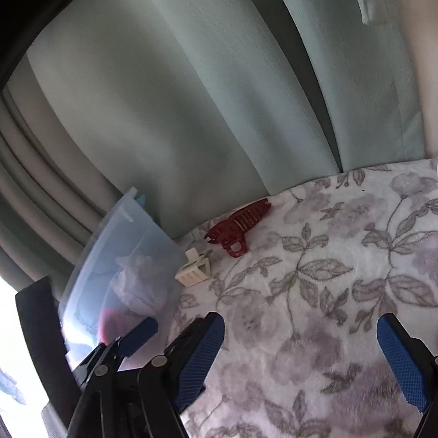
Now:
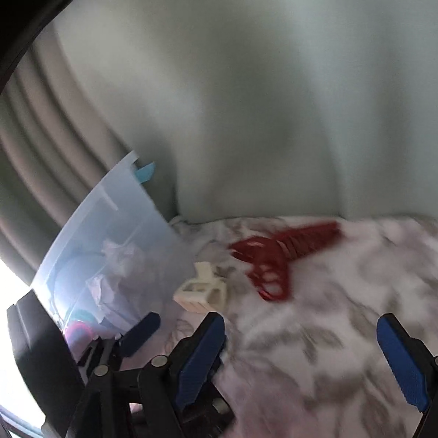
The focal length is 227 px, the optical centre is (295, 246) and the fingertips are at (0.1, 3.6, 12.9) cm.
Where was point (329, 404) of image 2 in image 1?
[280, 293]
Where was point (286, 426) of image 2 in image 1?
[259, 319]
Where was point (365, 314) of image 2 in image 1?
[290, 240]
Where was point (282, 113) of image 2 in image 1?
[218, 146]
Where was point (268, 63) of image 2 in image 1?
[204, 120]
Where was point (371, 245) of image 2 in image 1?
[289, 205]
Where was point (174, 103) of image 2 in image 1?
[153, 153]
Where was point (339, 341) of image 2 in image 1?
[279, 259]
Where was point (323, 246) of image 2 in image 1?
[262, 216]
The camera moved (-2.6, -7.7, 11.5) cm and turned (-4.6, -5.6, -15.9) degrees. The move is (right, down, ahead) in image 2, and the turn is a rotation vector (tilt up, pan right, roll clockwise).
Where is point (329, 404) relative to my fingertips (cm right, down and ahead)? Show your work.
Same point in image 1: (280, 293)
Lens distortion: too large to triangulate
Depth by eye ~ 12.4 cm
Right of the camera ~ 2.3 cm
Down from the camera ~ 10.6 cm
From the fingertips = (right, down, depth) - fingertips = (2.3, 10.6, 12.4) - (0.1, 3.6, 12.9) = (2.2, 7.0, -0.5) cm
Between the fingers? no
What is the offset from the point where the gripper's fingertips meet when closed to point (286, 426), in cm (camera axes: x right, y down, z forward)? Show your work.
Same point in image 1: (259, 319)
Lens distortion: too large to triangulate
Depth by eye ~ 12.0 cm
Right of the camera ~ -0.6 cm
Down from the camera ~ 12.5 cm
From the fingertips = (right, down, depth) - fingertips = (-0.6, 12.5, 12.0) - (0.1, 3.6, 12.9) = (-0.7, 8.9, -0.9) cm
Between the fingers? no
